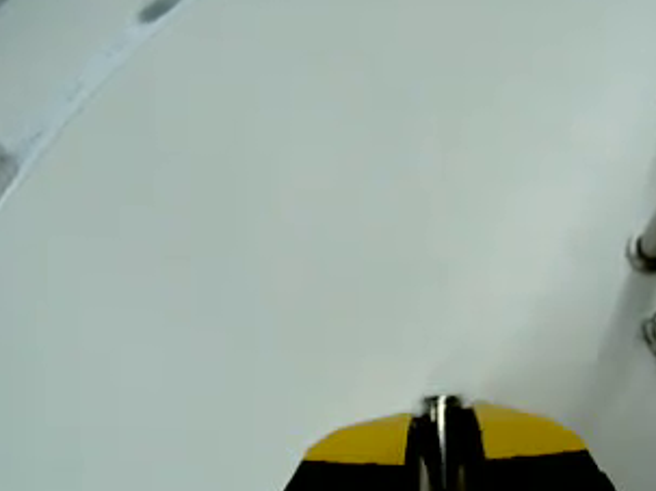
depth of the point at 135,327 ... 173 millimeters
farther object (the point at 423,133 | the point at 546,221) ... the point at 423,133
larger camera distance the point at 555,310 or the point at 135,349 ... the point at 135,349
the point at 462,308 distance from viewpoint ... 136 millimeters
